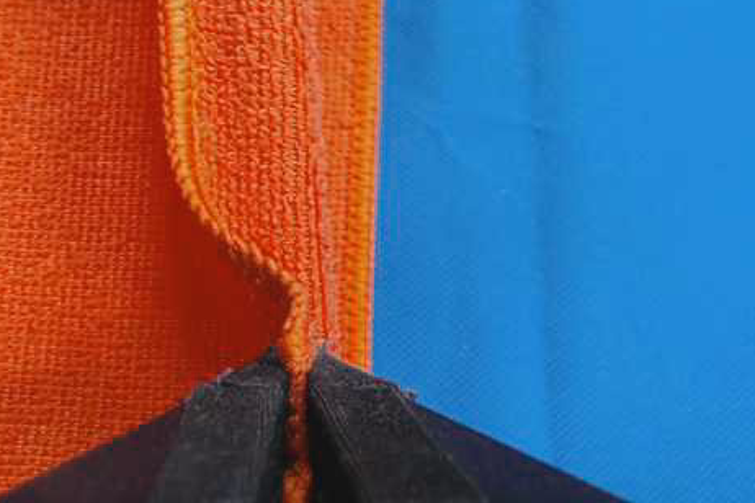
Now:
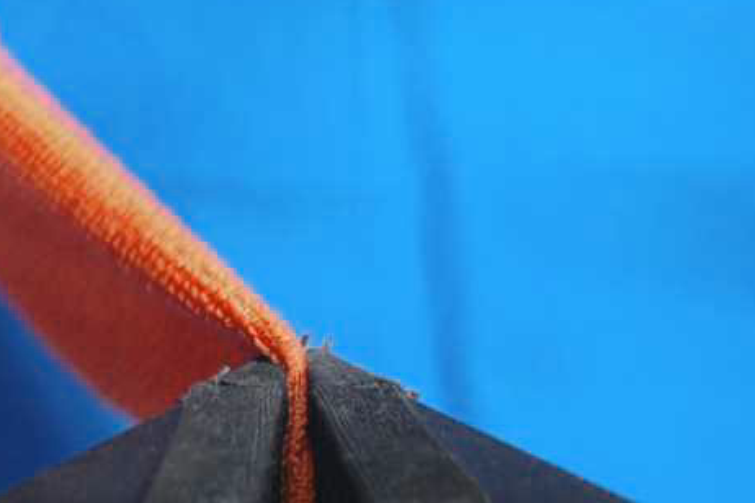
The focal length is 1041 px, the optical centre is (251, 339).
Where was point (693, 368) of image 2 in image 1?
out of view
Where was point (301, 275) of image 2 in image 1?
out of view
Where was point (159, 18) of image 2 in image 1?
out of view
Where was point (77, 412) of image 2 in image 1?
out of view
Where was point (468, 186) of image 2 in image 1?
out of view
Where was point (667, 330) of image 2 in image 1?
out of view
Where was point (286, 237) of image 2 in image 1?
out of view
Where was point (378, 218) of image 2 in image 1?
out of view
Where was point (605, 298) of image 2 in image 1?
out of view
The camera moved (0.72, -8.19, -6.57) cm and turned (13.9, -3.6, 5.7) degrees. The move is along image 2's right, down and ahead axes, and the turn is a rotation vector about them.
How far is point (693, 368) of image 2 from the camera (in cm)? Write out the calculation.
Same point in image 1: out of view, so can't triangulate
Estimated depth ≈ 36.1 cm
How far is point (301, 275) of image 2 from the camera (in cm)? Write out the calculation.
Same point in image 1: out of view, so can't triangulate
Estimated depth ≈ 36.9 cm
